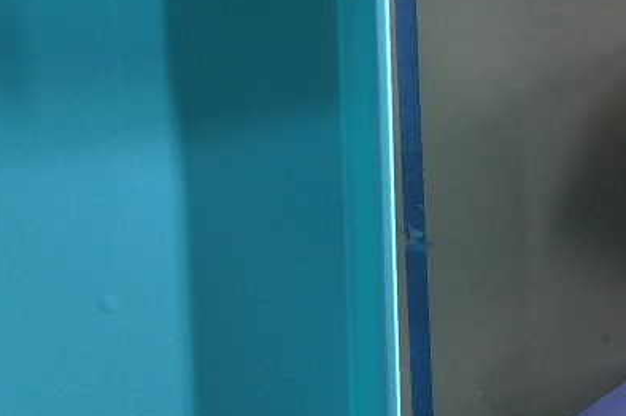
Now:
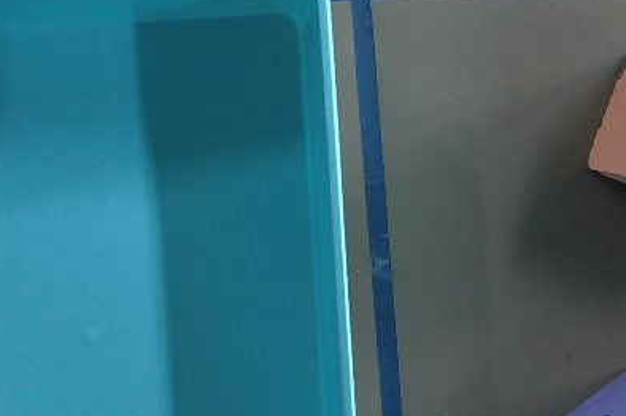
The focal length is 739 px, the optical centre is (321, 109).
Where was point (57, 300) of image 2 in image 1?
[75, 265]
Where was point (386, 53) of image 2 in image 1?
[428, 14]
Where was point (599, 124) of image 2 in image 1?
out of view
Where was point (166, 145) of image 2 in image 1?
[192, 105]
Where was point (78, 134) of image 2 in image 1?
[100, 91]
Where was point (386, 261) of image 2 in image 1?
[421, 232]
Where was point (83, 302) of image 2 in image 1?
[102, 268]
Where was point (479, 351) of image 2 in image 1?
[514, 329]
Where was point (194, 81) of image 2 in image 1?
[224, 38]
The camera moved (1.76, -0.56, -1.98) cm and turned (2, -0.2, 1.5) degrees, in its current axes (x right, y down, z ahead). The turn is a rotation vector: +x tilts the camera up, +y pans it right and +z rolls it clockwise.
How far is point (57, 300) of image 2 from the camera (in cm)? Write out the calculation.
Match in image 1: (75, 265)
Lens distortion: small
Corrected for the turn = (75, 265) rotated by (-2, 0.2, -1.5) degrees = (80, 298)
Disparity in x = 80 − 57 = 23 px
Pixels from centre = 80 − 321 = -241 px
Depth = (focal length × move right − pixels from centre × move ahead) ÷ disparity = (739 × 1.76 − (-241) × (-1.98)) ÷ 23 = (1300.64 − 477.18) ÷ 23 = 823.46 ÷ 23 = 35.8 cm
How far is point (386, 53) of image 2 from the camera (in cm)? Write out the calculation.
Match in image 1: (428, 14)
Lens distortion: small
Corrected for the turn = (428, 14) rotated by (-2, 0.2, -1.5) degrees = (428, 37)
Disparity in x = 428 − 386 = 42 px
Pixels from centre = 428 − 321 = 107 px
Depth = (focal length × move right − pixels from centre × move ahead) ÷ disparity = (739 × 1.76 − 107 × (-1.98)) ÷ 42 = (1300.64 − (-211.86)) ÷ 42 = 1512.5 ÷ 42 = 36.0 cm
